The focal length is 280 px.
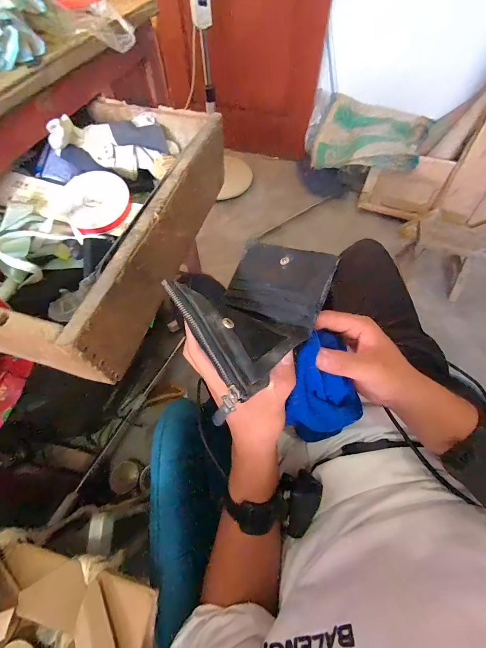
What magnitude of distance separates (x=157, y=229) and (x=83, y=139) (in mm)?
214

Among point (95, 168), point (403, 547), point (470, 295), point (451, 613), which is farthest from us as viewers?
point (470, 295)

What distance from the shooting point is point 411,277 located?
123.1 cm

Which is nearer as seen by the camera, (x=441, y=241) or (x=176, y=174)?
(x=176, y=174)

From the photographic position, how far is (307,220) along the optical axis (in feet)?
5.180

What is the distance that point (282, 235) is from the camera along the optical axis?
1.646 m

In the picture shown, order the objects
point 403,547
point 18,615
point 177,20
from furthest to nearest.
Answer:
point 177,20 → point 18,615 → point 403,547

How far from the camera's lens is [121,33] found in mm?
429

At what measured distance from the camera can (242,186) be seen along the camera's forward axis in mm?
1534

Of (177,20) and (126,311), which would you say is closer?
(126,311)

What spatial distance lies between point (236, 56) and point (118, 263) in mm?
1570

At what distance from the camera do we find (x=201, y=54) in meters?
1.107

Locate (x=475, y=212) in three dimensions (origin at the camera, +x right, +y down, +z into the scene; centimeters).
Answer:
(108.1, -52.0, 132.2)

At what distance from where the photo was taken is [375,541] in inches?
10.05

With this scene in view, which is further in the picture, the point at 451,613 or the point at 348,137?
the point at 348,137

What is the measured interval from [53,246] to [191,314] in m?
0.279

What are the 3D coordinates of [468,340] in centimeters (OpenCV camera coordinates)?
(91.2, 6.6, 114.9)

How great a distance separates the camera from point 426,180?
52.04 inches

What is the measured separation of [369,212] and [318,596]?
1.534 meters

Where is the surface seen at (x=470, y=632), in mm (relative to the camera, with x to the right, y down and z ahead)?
(135, 182, 168)

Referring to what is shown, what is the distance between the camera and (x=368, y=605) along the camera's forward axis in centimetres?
20.1

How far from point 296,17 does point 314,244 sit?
945 millimetres

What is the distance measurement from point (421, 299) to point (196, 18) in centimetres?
138.2
